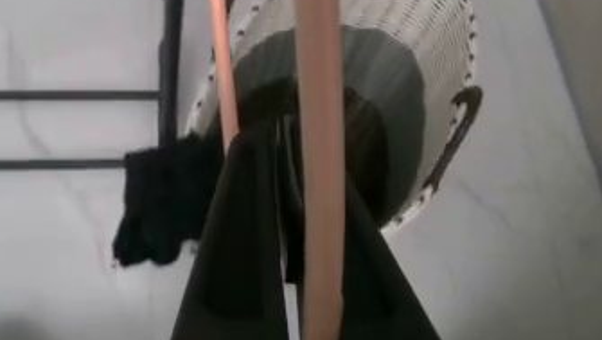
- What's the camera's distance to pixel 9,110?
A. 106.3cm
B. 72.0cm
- A.
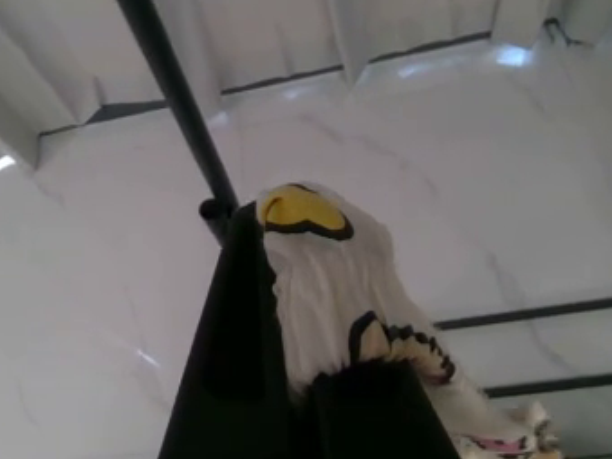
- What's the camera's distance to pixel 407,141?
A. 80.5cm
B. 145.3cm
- B.
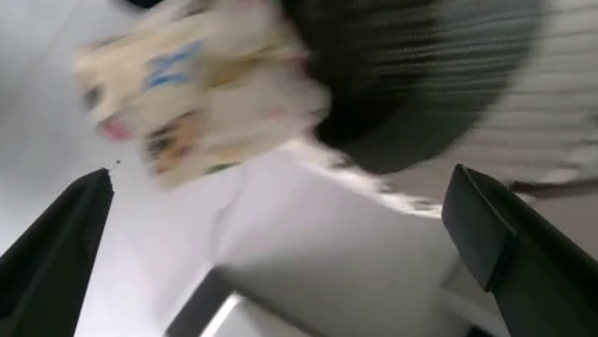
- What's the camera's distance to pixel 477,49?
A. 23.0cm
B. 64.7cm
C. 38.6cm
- B.
